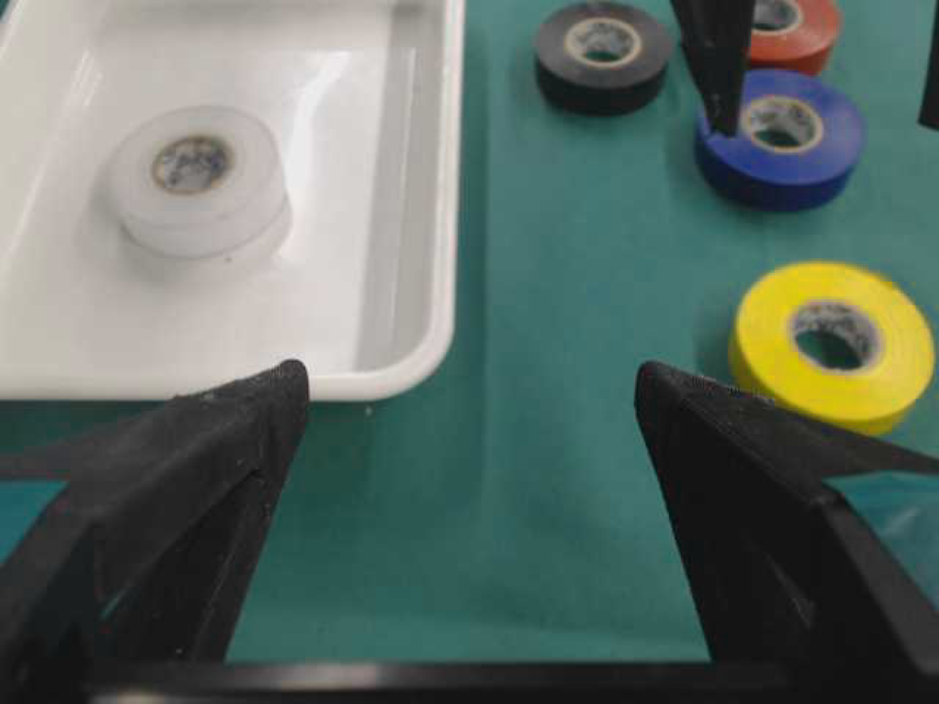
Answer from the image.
Operator: Am I right that the white tape roll near x=197, y=189 is wider than 100 mm? Yes or no?
Robot: no
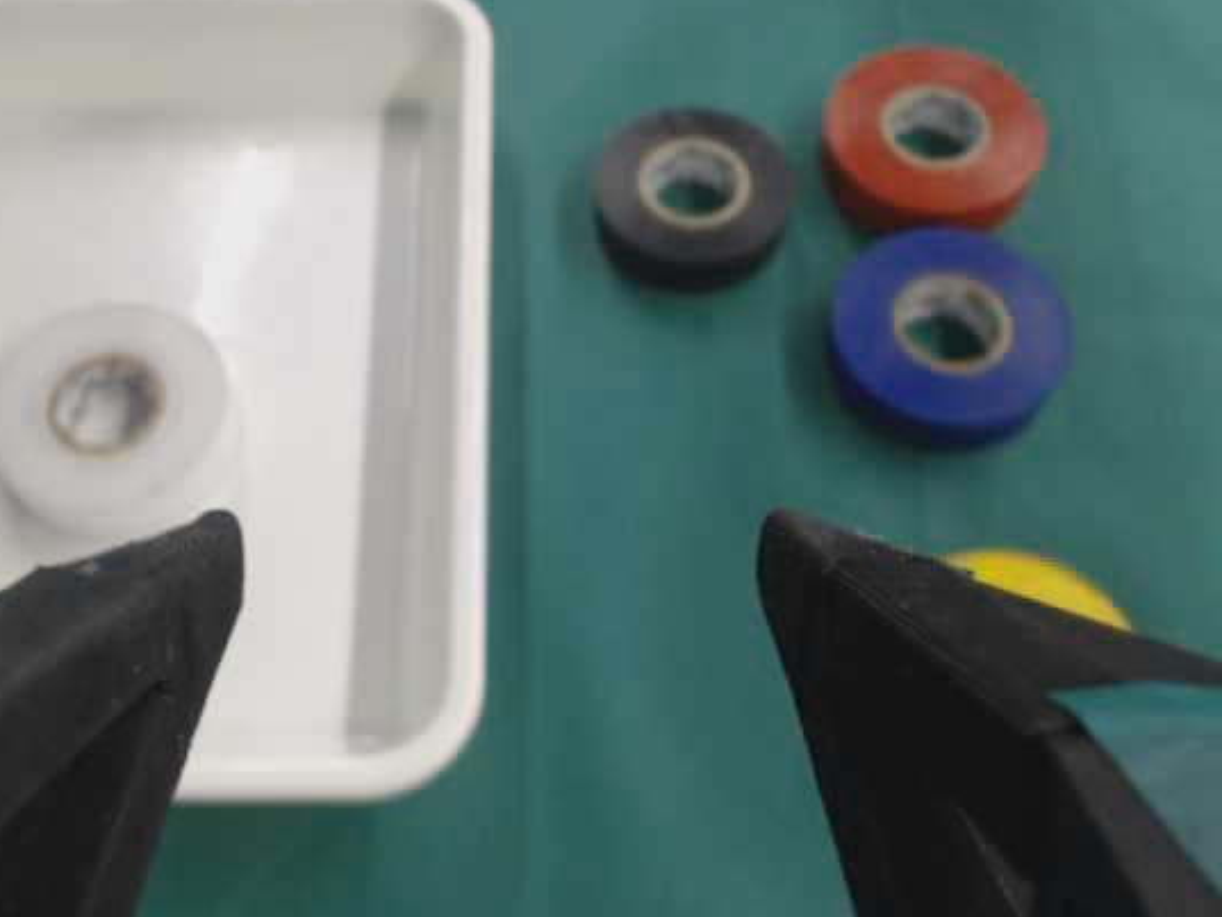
Operator: Am I right that the black tape roll near x=692, y=185 is wider than 34 mm? Yes or no?
Robot: yes
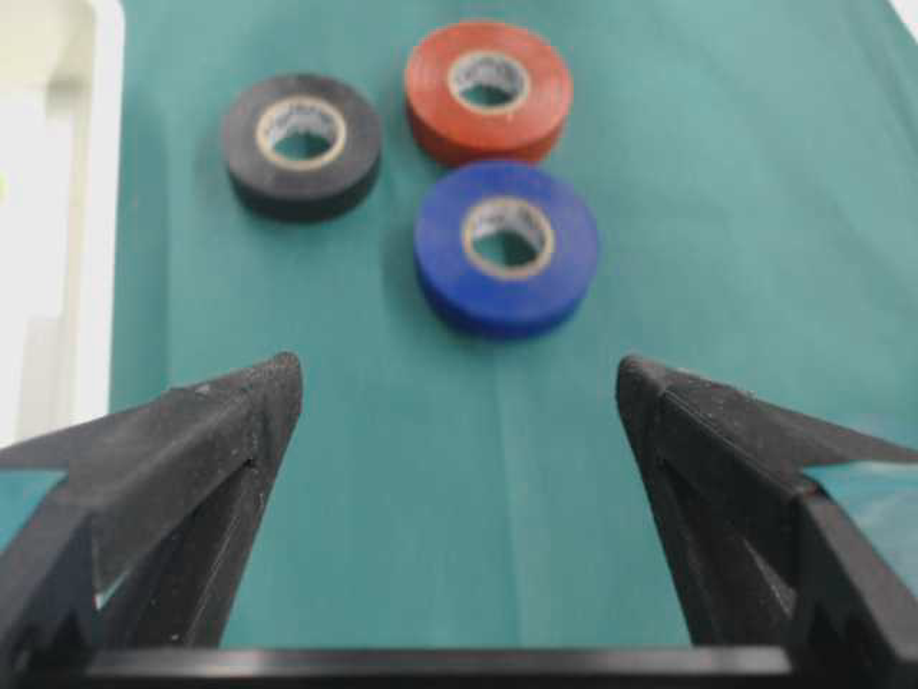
Operator: Am I right that the blue roll near x=492, y=300 is wider than 200 mm? Yes or no?
Robot: no
